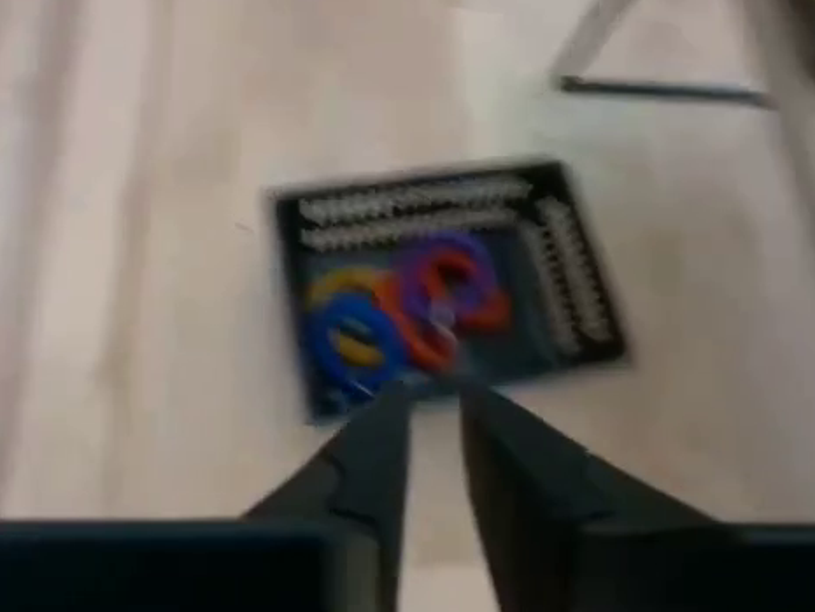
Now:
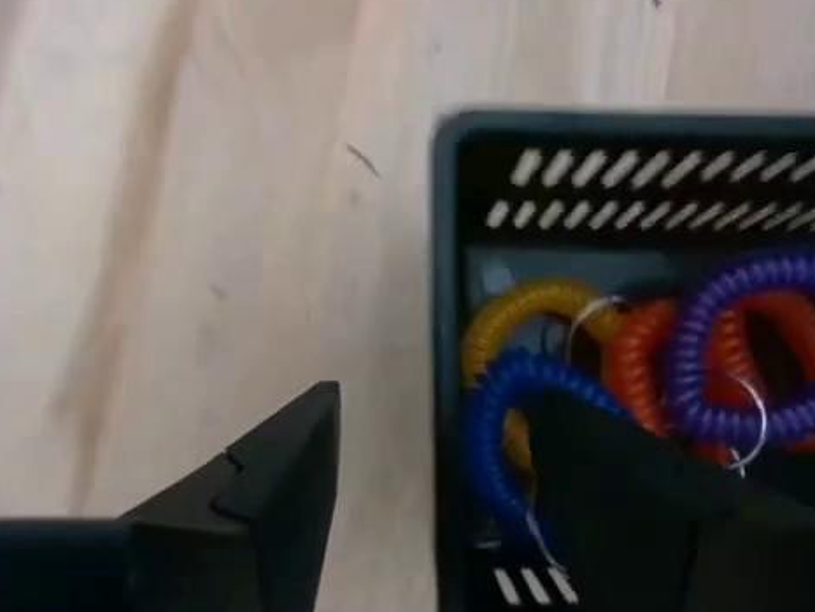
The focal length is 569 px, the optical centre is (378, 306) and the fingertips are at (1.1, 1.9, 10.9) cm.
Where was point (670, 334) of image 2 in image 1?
[405, 281]
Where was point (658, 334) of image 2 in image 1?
[400, 284]
